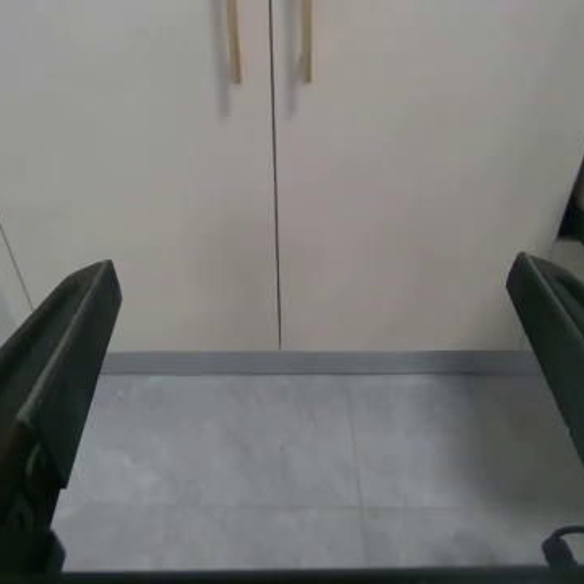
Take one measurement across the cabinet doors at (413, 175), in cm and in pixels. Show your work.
Physical size: about 39.9 cm
Opposite edges: (278, 175), (575, 175)
Size in pixels = 575 - 278 = 297 px
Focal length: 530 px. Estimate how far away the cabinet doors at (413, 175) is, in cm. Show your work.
Depth = focal length * physical size / size in pixels = 530 * 39.9 / 297 = 71.2 cm
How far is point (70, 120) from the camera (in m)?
0.667
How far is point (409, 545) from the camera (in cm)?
75.0
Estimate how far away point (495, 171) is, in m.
0.696
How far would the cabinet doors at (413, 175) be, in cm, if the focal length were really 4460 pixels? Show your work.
Depth = focal length * physical size / size in pixels = 4460 * 39.9 / 297 = 599.2 cm
